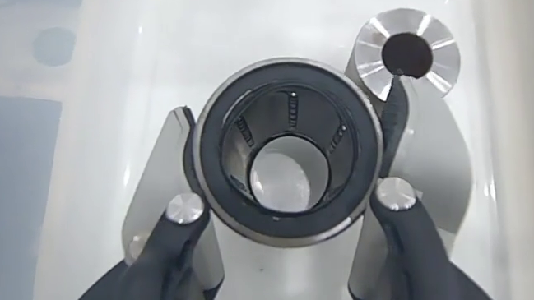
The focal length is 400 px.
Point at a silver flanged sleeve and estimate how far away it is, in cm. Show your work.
Position in the image: (408, 57)
Edge pixels: (351, 58), (458, 48)
Apparent size = √((458 − 351)² + (58 − 48)²) = 107 px
Real size ≈ 3.9 cm
Depth = focal length × real size ÷ apparent size = 400 × 3.9 ÷ 107 = 14.6 cm
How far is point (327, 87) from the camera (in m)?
0.11
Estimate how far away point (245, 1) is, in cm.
20.2
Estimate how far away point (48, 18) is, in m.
0.13
